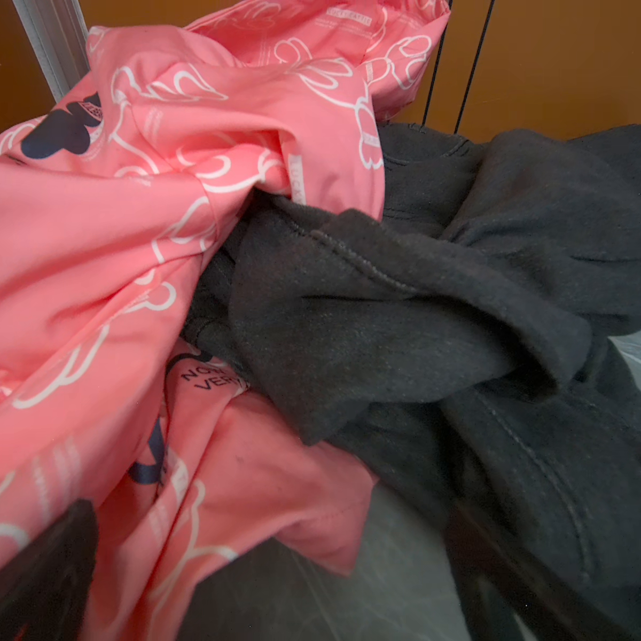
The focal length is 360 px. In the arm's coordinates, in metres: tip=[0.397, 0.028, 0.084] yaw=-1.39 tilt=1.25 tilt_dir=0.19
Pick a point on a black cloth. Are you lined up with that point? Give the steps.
Black cloth: pixel (420, 332)
Going straight down, the gripper lands at: (281, 584)
Error right in the image ≈ 0.045 m
Error up in the image ≈ 0.043 m
Image right, in the arm's axes = (cos(yaw), sin(yaw)) = (cos(-1.39), sin(-1.39)) = (0.180, -0.984)
Image up, in the arm's axes = (-sin(yaw), cos(yaw)) = (0.984, 0.180)
Move = error right · image right + error up · image up = 0.045 · (0.180, -0.984) + 0.043 · (0.984, 0.180) = (0.050, -0.037) m
Goal = tip + move = (0.397, 0.028) + (0.050, -0.037) = (0.447, -0.009) m
Length of the move = √(0.050² + (-0.037)²) = 0.062 m
Lined up (within 0.02 m)? 0.062 ≥ 0.02, so no
